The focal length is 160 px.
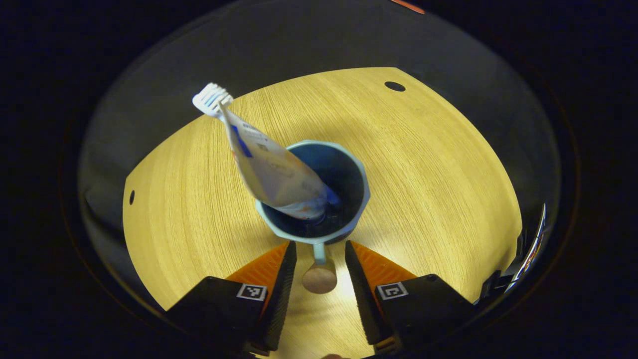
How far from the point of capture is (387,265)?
0.093m

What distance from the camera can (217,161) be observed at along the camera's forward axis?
303mm

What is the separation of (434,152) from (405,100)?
0.629ft

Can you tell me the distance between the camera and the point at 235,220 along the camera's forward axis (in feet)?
0.834

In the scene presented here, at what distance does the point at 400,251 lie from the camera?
20.9 cm

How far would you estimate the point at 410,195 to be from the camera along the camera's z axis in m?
0.244

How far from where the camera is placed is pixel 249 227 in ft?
0.806

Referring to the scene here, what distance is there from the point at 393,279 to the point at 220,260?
11.51 inches

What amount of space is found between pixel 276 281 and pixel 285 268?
0.70 inches

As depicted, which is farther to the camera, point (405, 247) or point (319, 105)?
point (319, 105)

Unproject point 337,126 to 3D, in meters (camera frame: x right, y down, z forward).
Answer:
(0.042, -0.132, 0.314)

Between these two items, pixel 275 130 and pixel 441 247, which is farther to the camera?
pixel 275 130

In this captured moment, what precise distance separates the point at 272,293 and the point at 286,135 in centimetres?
31.0

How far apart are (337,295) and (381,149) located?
30.5 centimetres

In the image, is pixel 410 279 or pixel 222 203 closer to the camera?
pixel 410 279

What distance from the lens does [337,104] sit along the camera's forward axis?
34.1cm

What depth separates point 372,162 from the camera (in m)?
0.277

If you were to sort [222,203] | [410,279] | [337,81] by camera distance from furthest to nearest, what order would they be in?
[337,81]
[222,203]
[410,279]

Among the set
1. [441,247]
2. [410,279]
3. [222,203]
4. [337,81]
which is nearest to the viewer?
[410,279]

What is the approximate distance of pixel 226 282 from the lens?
6.5 centimetres

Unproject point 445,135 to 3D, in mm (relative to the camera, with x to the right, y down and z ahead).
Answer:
(311, -129, 280)

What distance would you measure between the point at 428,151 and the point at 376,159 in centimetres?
12.7

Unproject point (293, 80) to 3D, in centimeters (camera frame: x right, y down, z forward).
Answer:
(-7.4, -36.6, 40.1)
